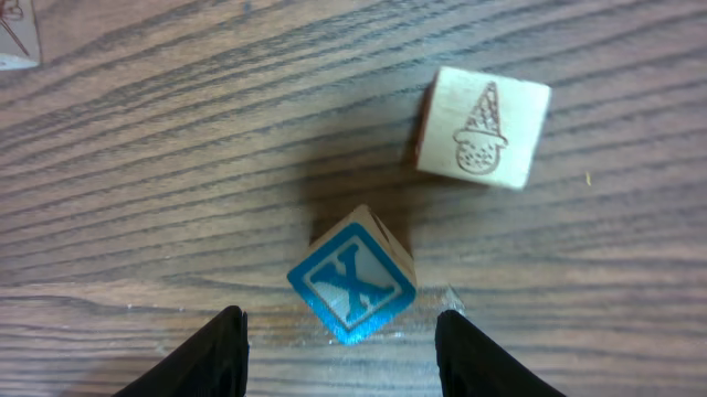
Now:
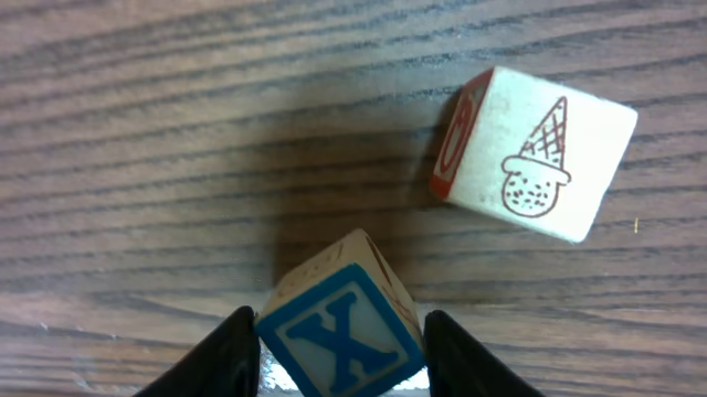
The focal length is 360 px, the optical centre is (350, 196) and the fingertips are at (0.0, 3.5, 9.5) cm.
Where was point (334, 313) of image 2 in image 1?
[343, 261]
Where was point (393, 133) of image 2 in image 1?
[381, 126]
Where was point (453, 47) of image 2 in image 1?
[420, 54]
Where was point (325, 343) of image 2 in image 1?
[339, 284]
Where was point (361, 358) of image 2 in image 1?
[367, 293]
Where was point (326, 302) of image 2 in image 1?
[337, 253]
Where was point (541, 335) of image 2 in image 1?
[522, 278]
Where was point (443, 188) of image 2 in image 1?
[415, 160]
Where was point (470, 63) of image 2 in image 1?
[434, 64]
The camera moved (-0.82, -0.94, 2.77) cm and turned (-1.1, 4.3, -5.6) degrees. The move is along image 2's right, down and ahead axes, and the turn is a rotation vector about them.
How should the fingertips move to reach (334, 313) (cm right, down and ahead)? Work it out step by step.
In image 1: (343, 261)
Lens distortion: small
Corrected for the turn = (343, 261) rotated by (1.1, -4.3, 5.6) degrees = (310, 252)
Shift in y = 252 - 313 = -61 px
Pixels from centre = 252 - 196 = 56 px
Depth = (focal length * move down - pixels from centre * move ahead) / shift = (360 * (-0.94) - 56 * 2.77) / (-61) = (-338.4 - 155.12) / (-61) = -493.52 / (-61) = 8.1 cm
Right of the camera = (x - centre x) * depth / focal length = (334 - 350) * 8.1 / 360 = -0.4 cm
Down from the camera = (y - centre y) * depth / focal length = (313 - 196) * 8.1 / 360 = 2.6 cm
Offset = (right, down, depth) - fingertips = (-0.4, 2.6, 8.1) - (0.0, 3.5, 9.5) = (-0.4, -0.9, -1.4) cm
Would the fingertips close on that exact spot? maybe
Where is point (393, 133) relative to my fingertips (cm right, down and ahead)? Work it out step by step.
In image 1: (381, 126)
Lens distortion: small
Corrected for the turn = (381, 126) rotated by (1.1, -4.3, 5.6) degrees = (361, 121)
Shift in x = 361 - 393 = -32 px
Pixels from centre = 361 - 350 = 11 px
Depth = (focal length * move right - pixels from centre * move ahead) / shift = (360 * (-0.82) - 11 * 2.77) / (-32) = (-295.2 - 30.47) / (-32) = -325.67 / (-32) = 10.2 cm
Right of the camera = (x - centre x) * depth / focal length = (393 - 350) * 10.2 / 360 = 1.2 cm
Down from the camera = (y - centre y) * depth / focal length = (133 - 196) * 10.2 / 360 = -1.8 cm
Offset = (right, down, depth) - fingertips = (1.2, -1.8, 10.2) - (0.0, 3.5, 9.5) = (1.2, -5.3, 0.7) cm
Would the fingertips close on that exact spot? no
